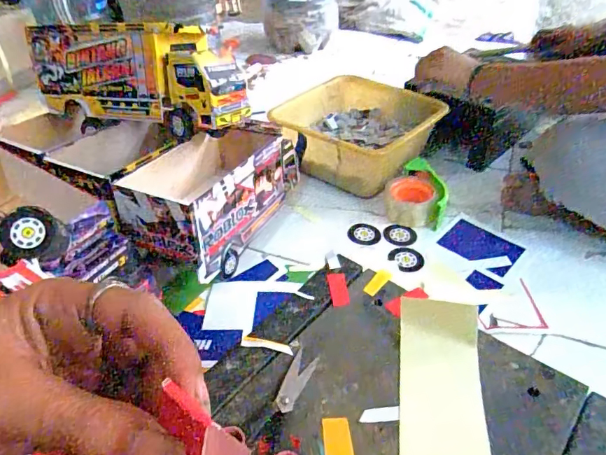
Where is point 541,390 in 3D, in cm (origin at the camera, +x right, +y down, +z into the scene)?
(17.6, 12.1, 34.5)

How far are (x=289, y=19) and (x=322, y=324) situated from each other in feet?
3.454

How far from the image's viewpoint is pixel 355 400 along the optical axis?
34.4 cm

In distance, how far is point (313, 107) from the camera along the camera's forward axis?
90.9cm

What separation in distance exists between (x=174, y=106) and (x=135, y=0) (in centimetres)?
61.2

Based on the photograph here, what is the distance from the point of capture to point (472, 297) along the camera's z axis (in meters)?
0.669

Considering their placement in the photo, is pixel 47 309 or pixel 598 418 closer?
pixel 47 309

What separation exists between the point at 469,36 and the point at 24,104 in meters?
1.367

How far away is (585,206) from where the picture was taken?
708 mm

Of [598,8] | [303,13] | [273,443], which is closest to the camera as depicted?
[273,443]

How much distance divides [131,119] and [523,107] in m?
0.655

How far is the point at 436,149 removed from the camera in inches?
35.58

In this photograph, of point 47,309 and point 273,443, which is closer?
point 47,309

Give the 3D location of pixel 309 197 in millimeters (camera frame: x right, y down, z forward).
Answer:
(12, -54, 831)

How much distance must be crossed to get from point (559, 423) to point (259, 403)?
21.2 cm

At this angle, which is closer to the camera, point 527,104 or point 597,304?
point 597,304

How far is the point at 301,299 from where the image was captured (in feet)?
1.375

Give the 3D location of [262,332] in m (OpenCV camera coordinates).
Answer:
(-0.034, 0.089, 0.394)

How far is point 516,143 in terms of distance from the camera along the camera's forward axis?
0.845 meters

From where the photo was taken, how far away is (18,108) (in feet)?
3.620

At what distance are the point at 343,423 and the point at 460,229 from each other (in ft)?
1.689

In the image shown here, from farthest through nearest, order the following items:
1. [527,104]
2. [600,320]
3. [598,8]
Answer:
[598,8] → [527,104] → [600,320]

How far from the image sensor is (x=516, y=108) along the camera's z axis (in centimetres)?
82.0
